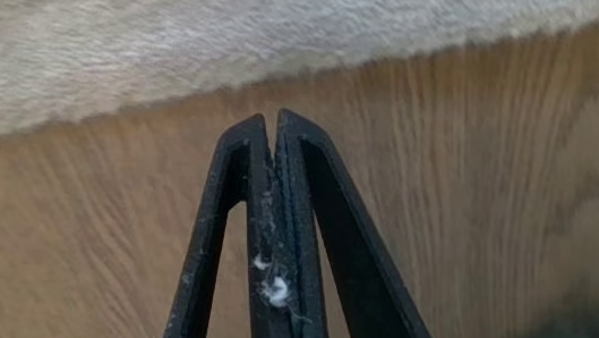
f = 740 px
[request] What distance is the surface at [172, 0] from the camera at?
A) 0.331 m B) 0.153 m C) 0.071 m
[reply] A
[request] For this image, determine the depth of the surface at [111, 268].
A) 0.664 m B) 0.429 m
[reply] B
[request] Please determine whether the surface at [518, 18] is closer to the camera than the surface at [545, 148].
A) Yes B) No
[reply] A
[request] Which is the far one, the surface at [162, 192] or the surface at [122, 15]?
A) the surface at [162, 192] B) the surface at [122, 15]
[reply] A
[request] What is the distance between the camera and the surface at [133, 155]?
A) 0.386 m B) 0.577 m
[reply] A
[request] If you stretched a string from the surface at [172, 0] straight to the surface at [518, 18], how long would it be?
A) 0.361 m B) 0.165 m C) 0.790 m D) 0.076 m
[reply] B
